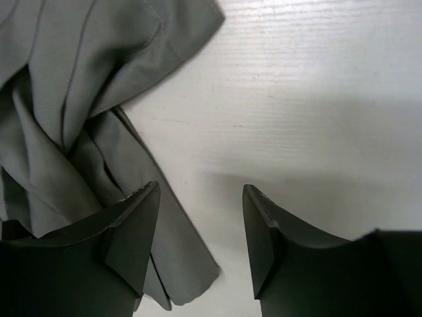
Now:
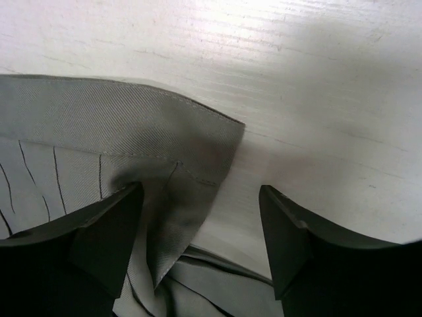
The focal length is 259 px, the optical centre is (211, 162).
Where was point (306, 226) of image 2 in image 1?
on the gripper
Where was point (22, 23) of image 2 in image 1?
out of view
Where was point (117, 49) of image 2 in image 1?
out of view
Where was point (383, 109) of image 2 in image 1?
out of view
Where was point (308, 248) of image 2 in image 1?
on the gripper
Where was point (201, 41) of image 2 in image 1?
out of view
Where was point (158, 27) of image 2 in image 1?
out of view
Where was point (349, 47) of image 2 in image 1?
out of view
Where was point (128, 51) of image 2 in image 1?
out of view
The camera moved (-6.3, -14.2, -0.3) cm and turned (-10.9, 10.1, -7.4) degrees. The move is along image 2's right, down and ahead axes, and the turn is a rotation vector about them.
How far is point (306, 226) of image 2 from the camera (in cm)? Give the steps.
Same point in image 1: it moves with the camera, so can't triangulate
Depth ≈ 8.5 cm
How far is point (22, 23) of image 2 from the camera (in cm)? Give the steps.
Same point in image 1: out of view, so can't triangulate
Depth ≈ 14.5 cm
